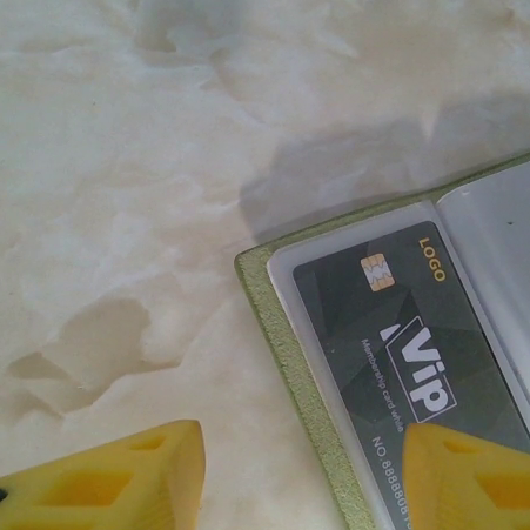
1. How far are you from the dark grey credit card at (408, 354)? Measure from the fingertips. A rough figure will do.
6 centimetres
